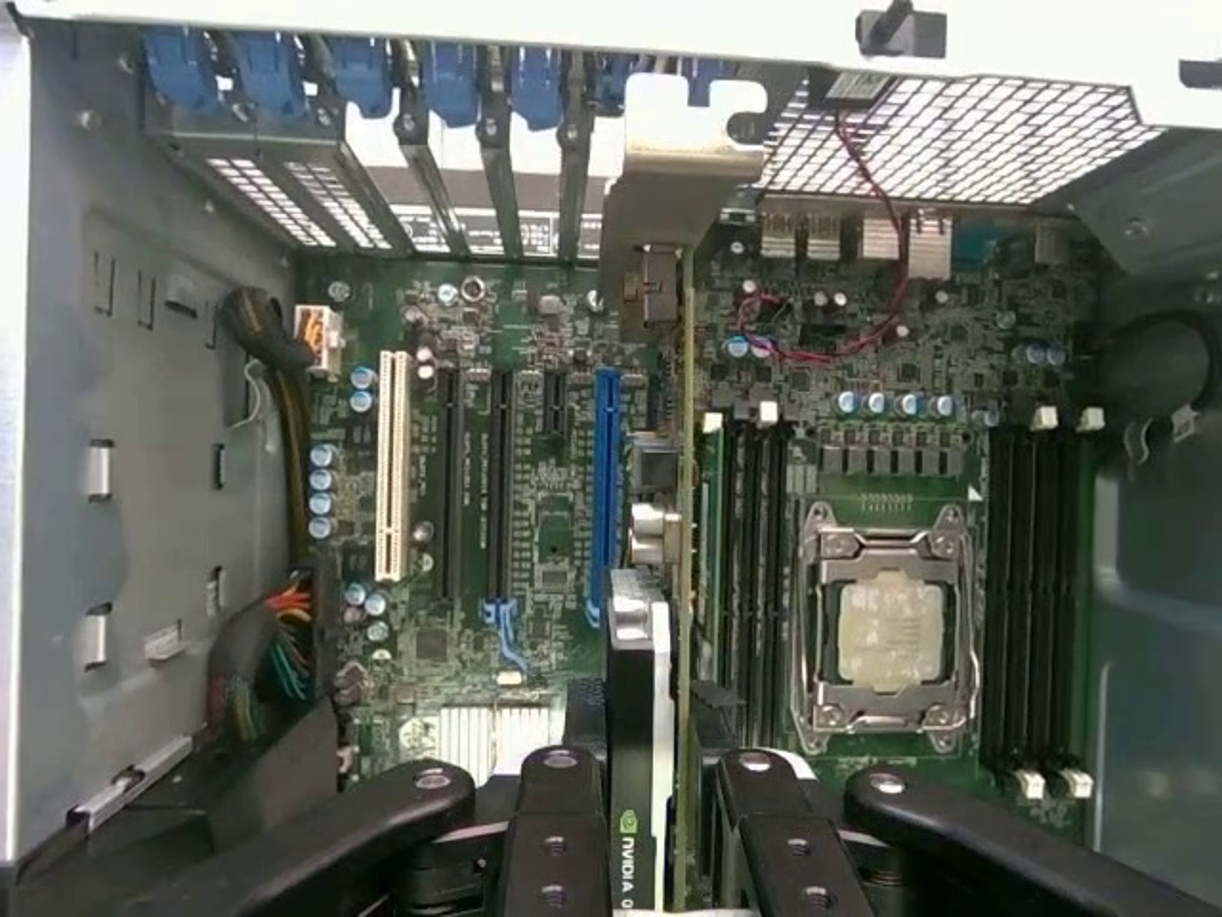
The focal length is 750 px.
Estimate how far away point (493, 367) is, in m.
0.296
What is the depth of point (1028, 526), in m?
0.309
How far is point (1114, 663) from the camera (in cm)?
30.3
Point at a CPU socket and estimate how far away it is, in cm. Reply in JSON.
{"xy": [884, 640], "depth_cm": 30.1}
